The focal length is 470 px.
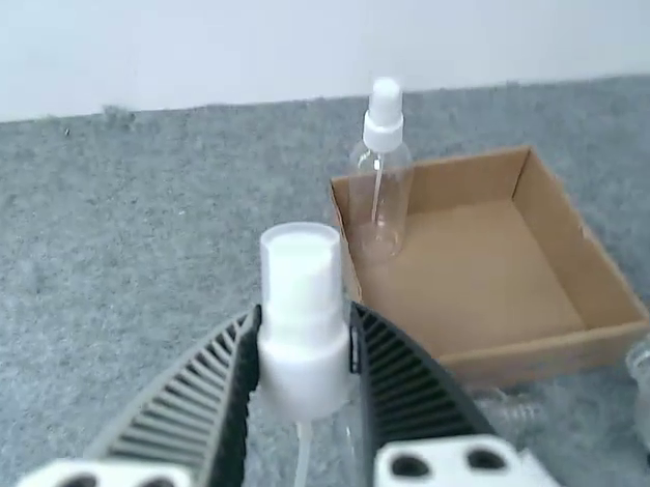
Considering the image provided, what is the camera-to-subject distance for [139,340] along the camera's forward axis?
14.61 inches

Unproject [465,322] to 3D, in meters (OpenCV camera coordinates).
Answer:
(0.113, 0.064, 0.377)

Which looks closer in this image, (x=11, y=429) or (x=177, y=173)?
(x=11, y=429)

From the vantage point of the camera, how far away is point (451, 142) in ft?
1.610

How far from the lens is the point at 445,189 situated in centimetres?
42.2

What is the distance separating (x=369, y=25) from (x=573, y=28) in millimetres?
212

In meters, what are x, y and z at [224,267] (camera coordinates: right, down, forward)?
(-0.088, 0.021, 0.408)

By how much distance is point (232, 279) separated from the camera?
40.0 centimetres

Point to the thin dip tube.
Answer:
(301, 456)

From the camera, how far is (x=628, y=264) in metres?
0.403

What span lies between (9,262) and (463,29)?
0.501 metres

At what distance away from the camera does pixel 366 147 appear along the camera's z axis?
335 millimetres

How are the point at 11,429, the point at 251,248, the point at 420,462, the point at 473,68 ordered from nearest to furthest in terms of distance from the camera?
the point at 420,462
the point at 11,429
the point at 251,248
the point at 473,68

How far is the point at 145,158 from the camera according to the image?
495mm

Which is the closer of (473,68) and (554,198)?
(554,198)

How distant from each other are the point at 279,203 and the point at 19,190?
0.887ft

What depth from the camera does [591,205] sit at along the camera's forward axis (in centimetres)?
43.7

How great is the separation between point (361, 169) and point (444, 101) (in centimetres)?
23.6
